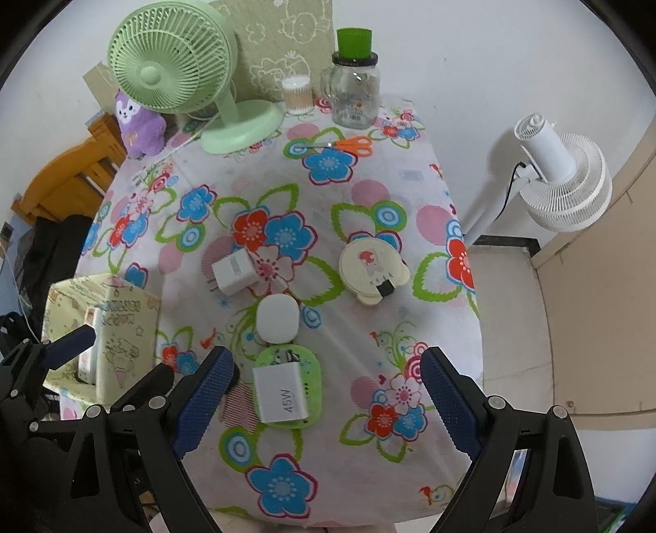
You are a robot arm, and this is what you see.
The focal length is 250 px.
delta depth the point at (487, 158) vs the point at (493, 416)? Answer in centimeters. Answer: 51.4
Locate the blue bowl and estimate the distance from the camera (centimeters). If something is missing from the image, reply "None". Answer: None
Checking: how far is the point at (273, 479) from my camera right now? Answer in centimeters. Answer: 21.2
Give a pixel on the green tray, and its distance along the optical axis in centimeters. If something is missing from the image, reply "None". Answer: (312, 379), 24.9 centimetres
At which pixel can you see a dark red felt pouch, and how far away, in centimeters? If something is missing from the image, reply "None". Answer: None
